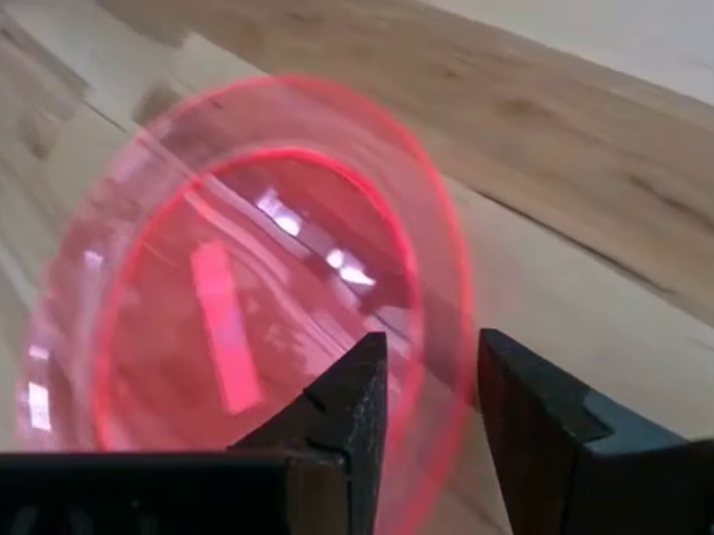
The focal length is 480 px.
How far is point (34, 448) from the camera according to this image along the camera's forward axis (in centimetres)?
17.9

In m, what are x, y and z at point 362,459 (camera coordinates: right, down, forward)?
(0.001, 0.027, 0.067)

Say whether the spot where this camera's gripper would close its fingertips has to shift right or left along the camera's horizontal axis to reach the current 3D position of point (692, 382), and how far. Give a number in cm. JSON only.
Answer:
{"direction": "right", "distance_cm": 5.0}

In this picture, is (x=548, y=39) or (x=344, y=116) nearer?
(x=548, y=39)

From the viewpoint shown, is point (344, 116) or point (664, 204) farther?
point (344, 116)

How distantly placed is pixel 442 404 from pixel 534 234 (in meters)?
0.047

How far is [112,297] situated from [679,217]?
7.03 inches

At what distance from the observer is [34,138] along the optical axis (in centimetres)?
24.2

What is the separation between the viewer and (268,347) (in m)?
0.141

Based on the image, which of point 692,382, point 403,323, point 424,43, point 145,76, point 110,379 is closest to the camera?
point 692,382

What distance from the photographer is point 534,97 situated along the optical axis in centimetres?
12.5

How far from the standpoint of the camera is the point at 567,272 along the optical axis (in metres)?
0.110

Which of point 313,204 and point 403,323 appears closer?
point 403,323

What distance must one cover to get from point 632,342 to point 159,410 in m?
0.136

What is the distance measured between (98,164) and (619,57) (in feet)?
0.654

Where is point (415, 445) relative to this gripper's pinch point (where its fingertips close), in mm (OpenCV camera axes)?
(-4, 25, 8)

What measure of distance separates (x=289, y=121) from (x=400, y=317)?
8.1 cm

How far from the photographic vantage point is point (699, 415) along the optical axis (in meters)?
0.090

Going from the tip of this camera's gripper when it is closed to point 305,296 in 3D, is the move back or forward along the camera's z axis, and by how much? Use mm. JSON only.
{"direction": "forward", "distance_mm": 33}

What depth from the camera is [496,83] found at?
131 mm

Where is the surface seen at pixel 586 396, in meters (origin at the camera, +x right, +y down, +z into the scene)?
(0.035, 0.019, 0.070)

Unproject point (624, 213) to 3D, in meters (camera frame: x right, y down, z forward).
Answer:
(0.062, -0.013, 0.107)

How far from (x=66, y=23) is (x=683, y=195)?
11.70 inches

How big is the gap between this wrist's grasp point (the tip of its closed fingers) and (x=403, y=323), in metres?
0.019

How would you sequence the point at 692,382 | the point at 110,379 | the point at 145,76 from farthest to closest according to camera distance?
the point at 145,76 > the point at 110,379 > the point at 692,382

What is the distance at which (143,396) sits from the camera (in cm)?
15.9

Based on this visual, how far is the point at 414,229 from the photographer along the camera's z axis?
13.1 centimetres
